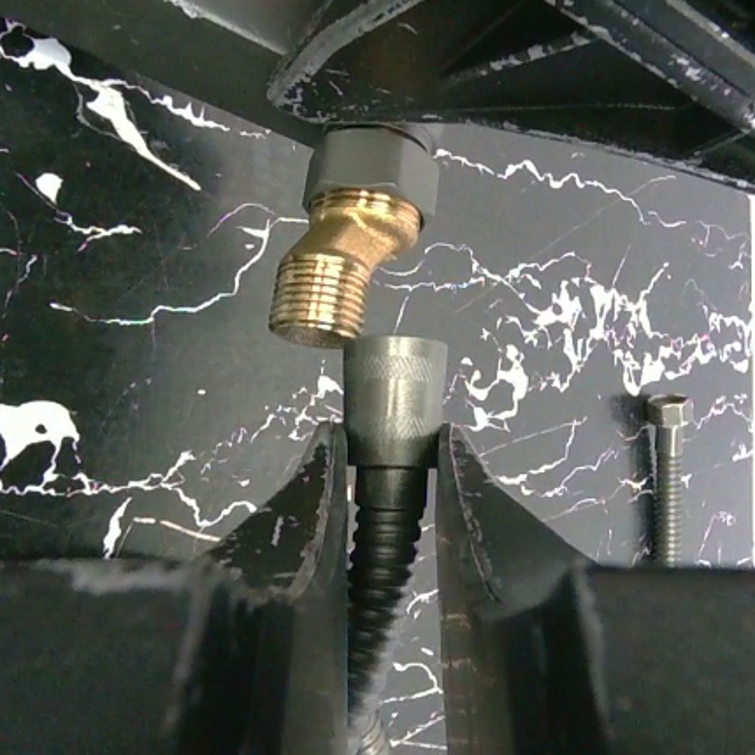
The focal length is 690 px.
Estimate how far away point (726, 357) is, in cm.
48.1
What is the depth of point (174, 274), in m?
0.182
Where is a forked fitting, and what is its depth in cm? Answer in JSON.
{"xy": [374, 176], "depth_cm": 14.6}
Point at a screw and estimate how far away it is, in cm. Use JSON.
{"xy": [668, 411], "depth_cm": 37.4}
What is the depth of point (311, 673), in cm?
6.5
